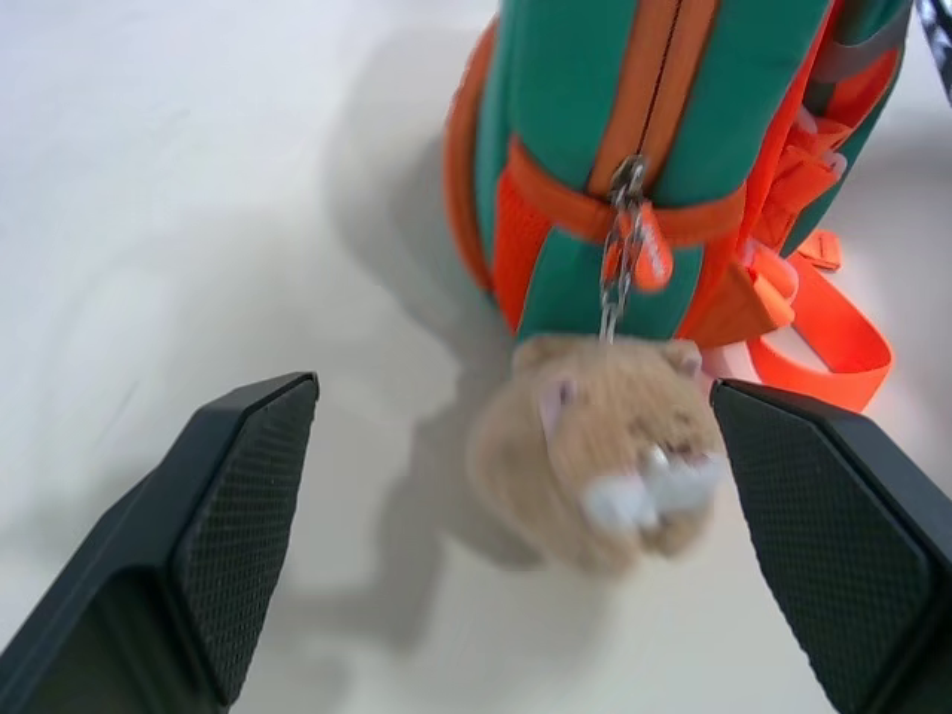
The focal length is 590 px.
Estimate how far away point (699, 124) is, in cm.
12.4
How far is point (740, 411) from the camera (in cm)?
9.9
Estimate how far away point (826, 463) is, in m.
0.073
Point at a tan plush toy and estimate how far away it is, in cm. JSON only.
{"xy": [597, 454], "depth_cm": 12.8}
